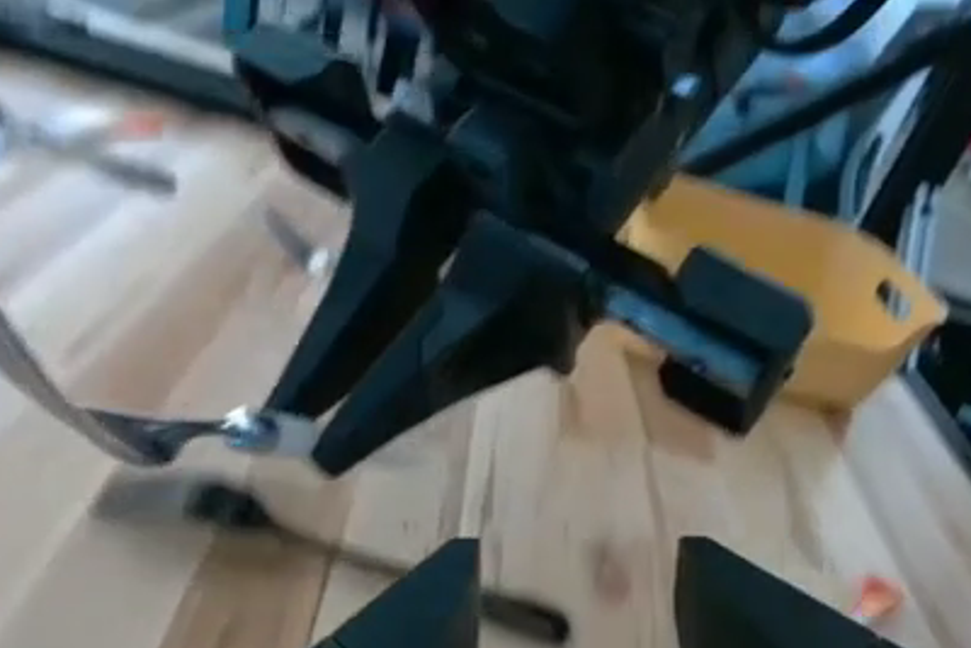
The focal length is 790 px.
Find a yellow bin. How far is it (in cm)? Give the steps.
Location: (807, 251)
Endpoints: (687, 177), (889, 373)
Apparent size = sqrt((889 - 687)^2 + (373 - 177)^2) = 281 px
True size: about 19.4 cm
Distance = focal length * true size / apparent size = 790 * 19.4 / 281 = 54.5 cm
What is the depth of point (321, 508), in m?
0.309
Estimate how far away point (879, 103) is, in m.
0.618
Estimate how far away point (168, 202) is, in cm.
47.9
